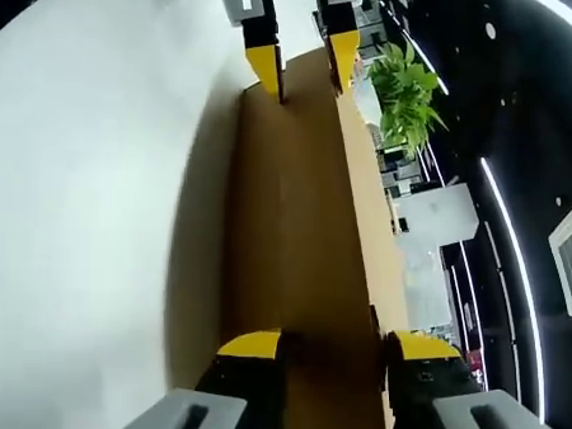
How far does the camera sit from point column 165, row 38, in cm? 15
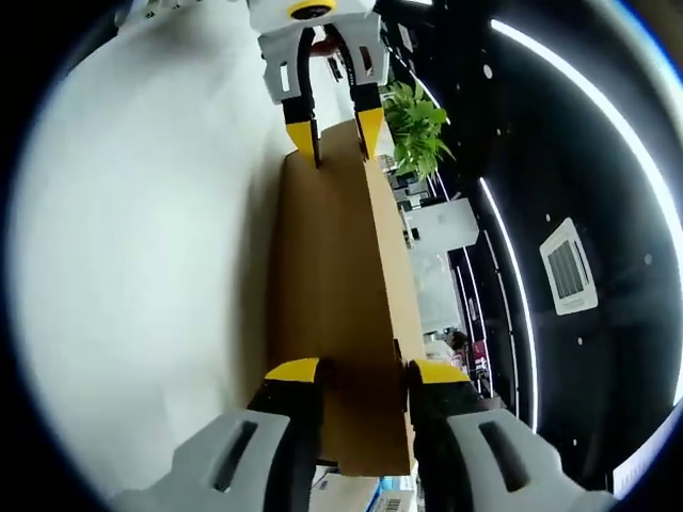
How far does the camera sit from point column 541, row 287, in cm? 258
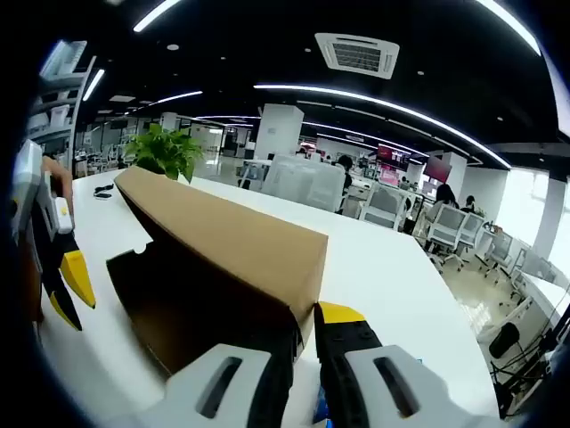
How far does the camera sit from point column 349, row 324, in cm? 8
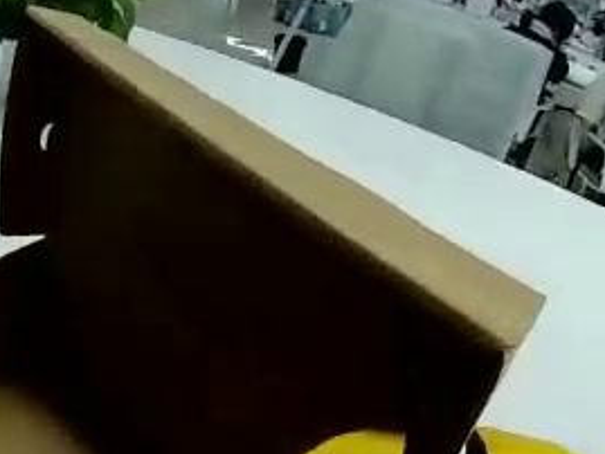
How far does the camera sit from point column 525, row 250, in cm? 59
